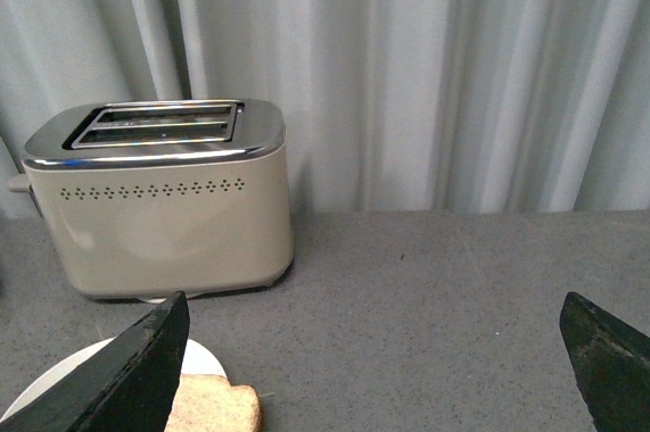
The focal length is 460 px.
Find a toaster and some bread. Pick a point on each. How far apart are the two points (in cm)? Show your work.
Toaster: at (159, 197), depth ≈ 43.0 cm
Bread: at (215, 418), depth ≈ 34.9 cm
Offset across the image ≈ 18.8 cm
Depth offset = 43.0 - 34.9 = 8.1 cm
Total distance = √(offset across the image² + depth offset²) = √(18.8² + 8.1²) = 20.5 cm
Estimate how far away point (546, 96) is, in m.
0.619
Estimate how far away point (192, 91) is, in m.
0.593
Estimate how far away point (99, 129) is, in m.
0.465
